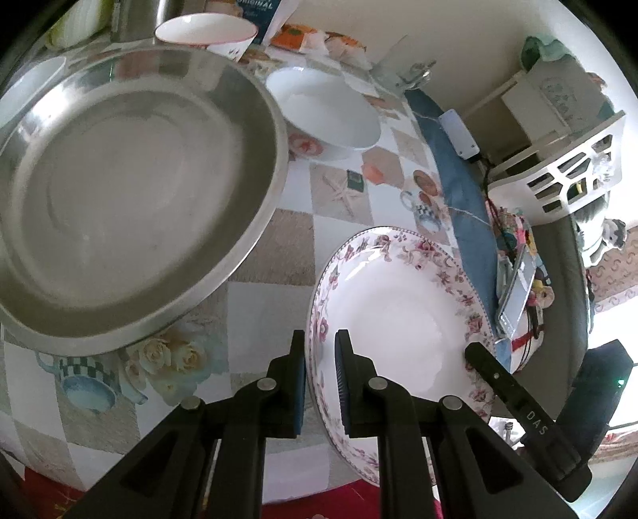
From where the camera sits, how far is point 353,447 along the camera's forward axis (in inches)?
4.43

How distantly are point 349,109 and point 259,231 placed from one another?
18.3 centimetres

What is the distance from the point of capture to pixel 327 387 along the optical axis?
0.123 m

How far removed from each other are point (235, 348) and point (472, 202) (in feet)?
1.460

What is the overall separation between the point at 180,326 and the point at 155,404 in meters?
0.056

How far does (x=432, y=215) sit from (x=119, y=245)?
0.325m

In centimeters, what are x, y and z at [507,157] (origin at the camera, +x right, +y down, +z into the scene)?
(70.9, -43.6, 63.5)

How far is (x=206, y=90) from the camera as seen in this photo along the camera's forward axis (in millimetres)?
139

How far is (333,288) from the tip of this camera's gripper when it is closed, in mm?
31

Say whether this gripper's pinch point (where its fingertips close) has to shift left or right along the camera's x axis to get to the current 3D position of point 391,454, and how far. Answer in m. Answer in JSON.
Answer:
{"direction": "right", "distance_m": 0.019}

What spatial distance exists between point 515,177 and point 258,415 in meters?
0.570

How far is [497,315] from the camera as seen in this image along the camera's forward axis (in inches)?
11.96

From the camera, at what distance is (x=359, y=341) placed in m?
0.151

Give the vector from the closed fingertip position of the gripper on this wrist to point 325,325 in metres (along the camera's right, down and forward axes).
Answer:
(0.004, -0.006, 0.003)

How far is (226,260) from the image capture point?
10.4 centimetres

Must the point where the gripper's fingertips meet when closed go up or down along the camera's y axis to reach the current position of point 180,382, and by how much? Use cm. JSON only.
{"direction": "down", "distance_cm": 3.4}

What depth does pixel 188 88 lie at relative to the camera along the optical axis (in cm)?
13.5

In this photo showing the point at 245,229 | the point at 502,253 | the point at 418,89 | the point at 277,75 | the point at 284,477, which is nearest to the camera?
the point at 245,229

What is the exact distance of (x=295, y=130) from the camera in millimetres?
152

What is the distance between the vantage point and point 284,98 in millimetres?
184

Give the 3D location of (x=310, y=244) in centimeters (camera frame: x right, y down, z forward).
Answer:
(-0.6, -2.3, 19.5)

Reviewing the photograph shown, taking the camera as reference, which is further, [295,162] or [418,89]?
[418,89]

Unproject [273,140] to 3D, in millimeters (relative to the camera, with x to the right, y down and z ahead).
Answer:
(-28, -82, 133)

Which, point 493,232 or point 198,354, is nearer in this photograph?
point 198,354

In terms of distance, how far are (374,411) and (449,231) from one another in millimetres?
298

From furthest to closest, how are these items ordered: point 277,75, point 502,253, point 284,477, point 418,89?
point 418,89
point 502,253
point 277,75
point 284,477

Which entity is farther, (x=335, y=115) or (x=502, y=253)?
(x=502, y=253)
